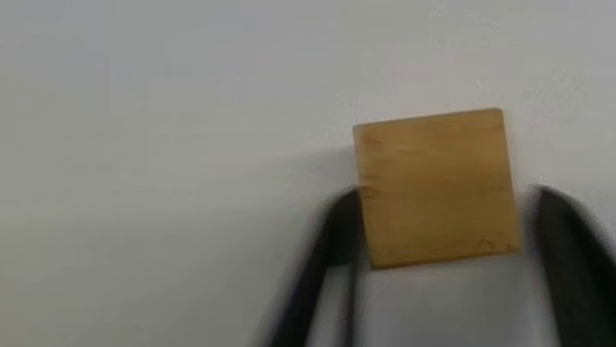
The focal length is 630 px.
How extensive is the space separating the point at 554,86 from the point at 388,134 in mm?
49

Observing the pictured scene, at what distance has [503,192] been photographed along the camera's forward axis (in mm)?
113

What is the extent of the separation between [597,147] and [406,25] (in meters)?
0.05

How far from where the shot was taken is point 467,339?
13.7 cm

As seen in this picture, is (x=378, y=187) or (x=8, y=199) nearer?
(x=378, y=187)

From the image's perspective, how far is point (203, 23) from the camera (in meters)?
0.15

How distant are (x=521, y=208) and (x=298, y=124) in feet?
0.18

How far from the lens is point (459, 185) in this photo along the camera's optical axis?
0.376 feet

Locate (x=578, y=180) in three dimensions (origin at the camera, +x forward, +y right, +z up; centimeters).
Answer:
(13.7, 6.2, -0.1)

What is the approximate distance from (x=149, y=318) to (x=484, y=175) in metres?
0.09

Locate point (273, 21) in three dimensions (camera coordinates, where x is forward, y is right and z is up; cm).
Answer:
(15.1, -0.7, 3.5)

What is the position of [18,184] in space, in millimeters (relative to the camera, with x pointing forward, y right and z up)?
(157, -67, -3)

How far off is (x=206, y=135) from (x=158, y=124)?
11 millimetres

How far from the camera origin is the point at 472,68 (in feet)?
0.47

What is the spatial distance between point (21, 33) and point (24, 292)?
6.1 centimetres

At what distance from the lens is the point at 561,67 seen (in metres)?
0.14

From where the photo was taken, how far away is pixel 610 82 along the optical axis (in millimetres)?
138

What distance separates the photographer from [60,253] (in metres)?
0.15

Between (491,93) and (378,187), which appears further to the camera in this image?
(491,93)

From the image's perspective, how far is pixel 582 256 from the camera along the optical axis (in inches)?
3.94

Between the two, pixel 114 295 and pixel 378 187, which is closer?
pixel 378 187
